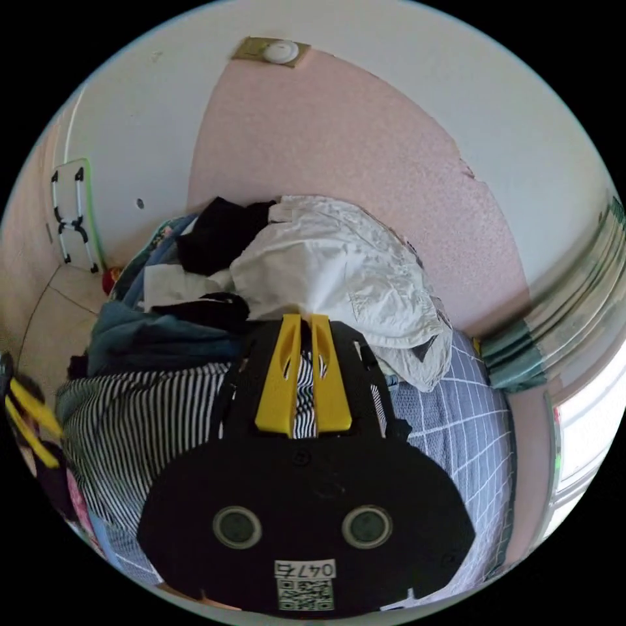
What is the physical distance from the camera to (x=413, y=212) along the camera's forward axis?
1.378 feet

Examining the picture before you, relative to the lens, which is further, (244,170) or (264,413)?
(244,170)

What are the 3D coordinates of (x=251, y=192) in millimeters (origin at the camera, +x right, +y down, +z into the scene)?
(-151, -310, 375)

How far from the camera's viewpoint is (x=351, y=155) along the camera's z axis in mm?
313

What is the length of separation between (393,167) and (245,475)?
1.792 feet

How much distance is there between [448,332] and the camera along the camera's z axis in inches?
16.88

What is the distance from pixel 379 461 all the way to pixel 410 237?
0.597 m

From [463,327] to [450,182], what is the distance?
33.81 inches

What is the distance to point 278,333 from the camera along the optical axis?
0.098 metres

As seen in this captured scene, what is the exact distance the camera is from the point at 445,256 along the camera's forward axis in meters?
0.528

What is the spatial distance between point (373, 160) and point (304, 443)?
0.510 m

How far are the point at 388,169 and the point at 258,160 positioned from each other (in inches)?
12.10

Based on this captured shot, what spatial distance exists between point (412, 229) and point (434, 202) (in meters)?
0.107

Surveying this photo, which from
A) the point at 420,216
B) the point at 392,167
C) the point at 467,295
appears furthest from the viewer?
the point at 467,295

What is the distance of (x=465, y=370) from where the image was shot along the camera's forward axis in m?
0.737

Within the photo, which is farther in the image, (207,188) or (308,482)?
(207,188)

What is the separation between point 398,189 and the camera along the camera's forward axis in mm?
372

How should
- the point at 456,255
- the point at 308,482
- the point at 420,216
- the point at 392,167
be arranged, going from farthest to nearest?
the point at 456,255 → the point at 420,216 → the point at 392,167 → the point at 308,482

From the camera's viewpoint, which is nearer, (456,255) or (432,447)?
(432,447)

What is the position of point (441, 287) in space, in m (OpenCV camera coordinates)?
(0.530, -0.126, 0.639)

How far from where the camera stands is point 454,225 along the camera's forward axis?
0.433m

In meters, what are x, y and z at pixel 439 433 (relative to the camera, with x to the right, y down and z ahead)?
(0.406, 0.370, 0.431)

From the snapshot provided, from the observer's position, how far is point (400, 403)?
43.1cm
